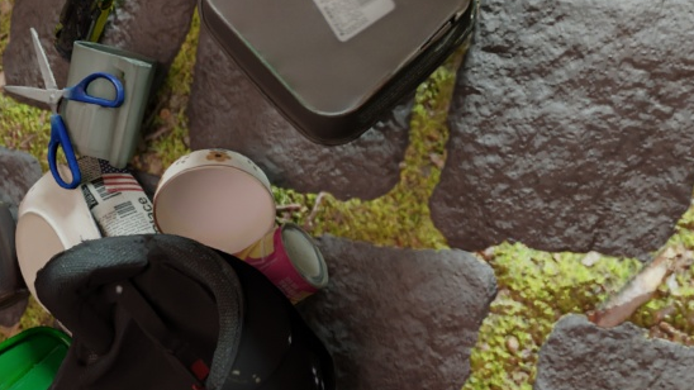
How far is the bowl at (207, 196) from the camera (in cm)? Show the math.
Edges: (153, 203), (275, 203)
Physical span ≈ 11.4 cm
Span in pixels = 275 − 153 = 122 px
Focal length ≈ 1160 px
Distance = focal length × physical span ÷ span in pixels = 1160 × 11.4 ÷ 122 = 108.4 cm
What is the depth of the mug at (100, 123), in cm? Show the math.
Edges: (118, 48), (86, 157)
Physical span ≈ 11.0 cm
Span in pixels = √((118 − 86)² + (157 − 48)²) = 114 px
Distance = focal length × physical span ÷ span in pixels = 1160 × 11.0 ÷ 114 = 111.9 cm
